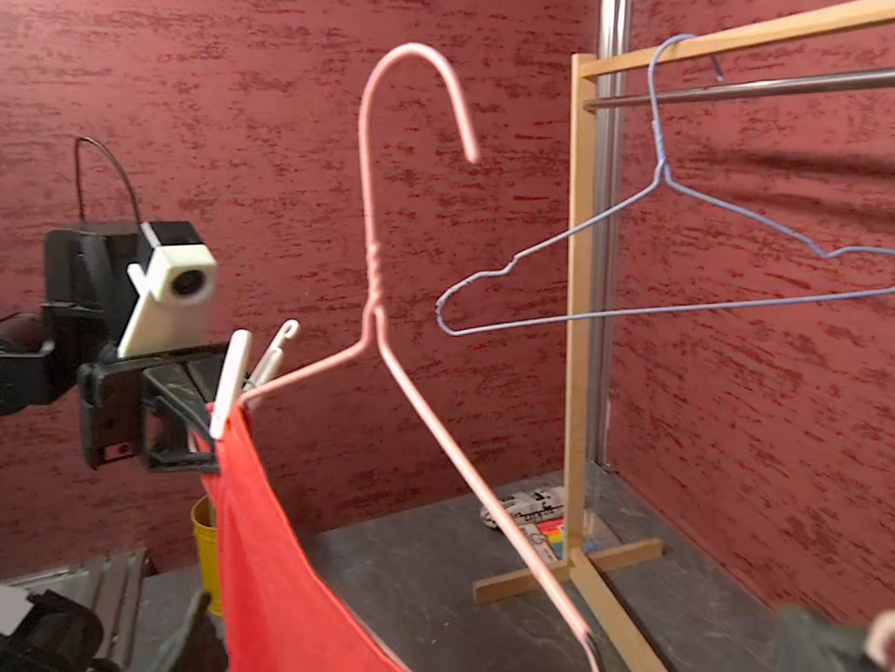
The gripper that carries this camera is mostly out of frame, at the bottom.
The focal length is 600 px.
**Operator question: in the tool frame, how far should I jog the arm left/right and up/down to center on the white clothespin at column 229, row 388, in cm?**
left: 15.3 centimetres; down: 10.0 centimetres

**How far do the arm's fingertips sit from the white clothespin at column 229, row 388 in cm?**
28.8 centimetres

